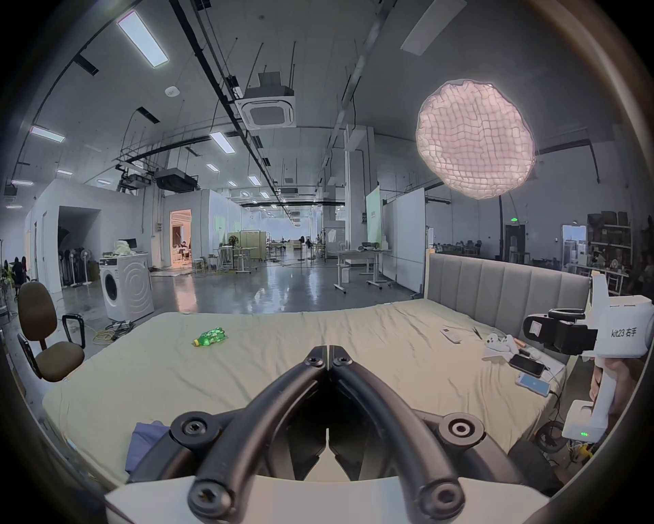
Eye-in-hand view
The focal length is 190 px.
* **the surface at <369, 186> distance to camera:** 20.5 feet
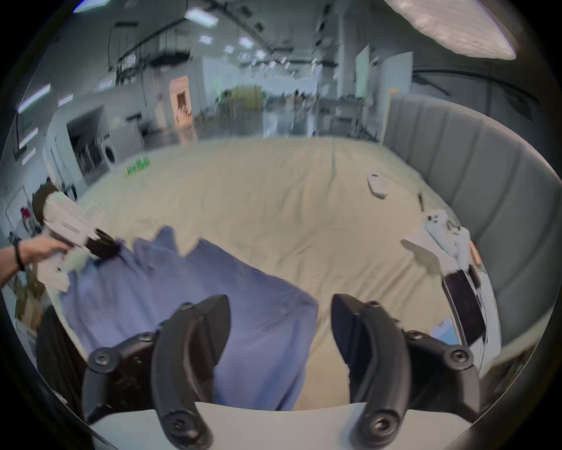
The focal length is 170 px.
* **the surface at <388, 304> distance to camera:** 0.7 feet
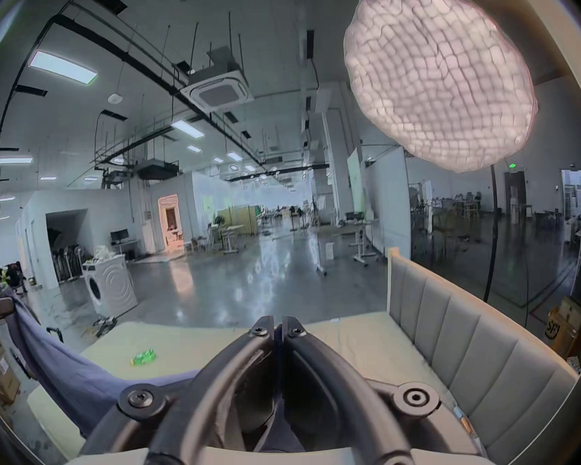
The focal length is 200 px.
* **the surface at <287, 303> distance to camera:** 7.6 feet
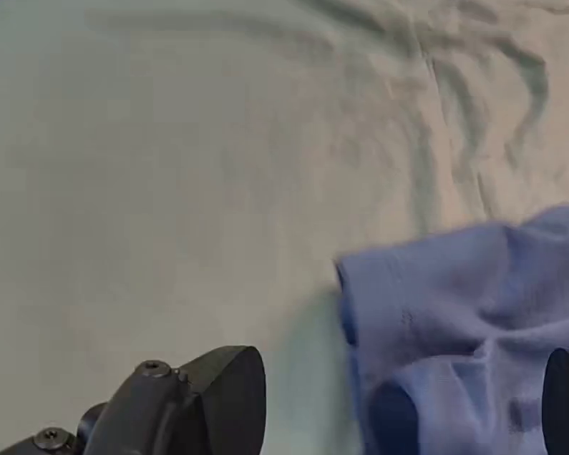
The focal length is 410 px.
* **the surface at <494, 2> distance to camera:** 1.0 feet
